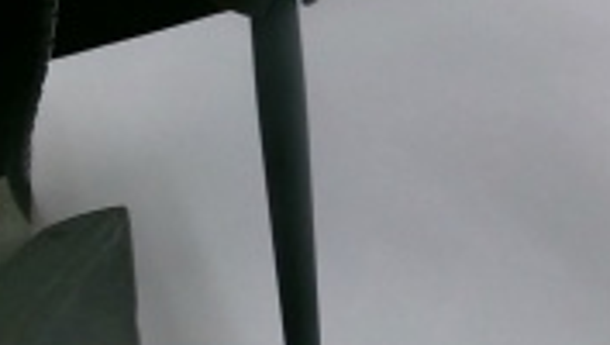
Operator: Distance from pixel <591, 12> to pixel <229, 329>, in centimetres? Number only.
Robot: 29
Operator: Distance between pixel <74, 74> and pixel <98, 63> please
(Unit: centimetres) Number only.
Robot: 2
Operator: Which object has the greater depth, pixel <229, 329> or pixel <167, 108>?
Robot: pixel <167, 108>
Operator: depth check: pixel <497, 201> beyond pixel <463, 29>? Reply YES or NO.
Robot: NO
Operator: Depth estimate for pixel <98, 63>, please. (Unit: centimetres) Number only.
Robot: 51
Operator: Which is the closer of the two, pixel <591, 12> or pixel <74, 74>?
Robot: pixel <591, 12>
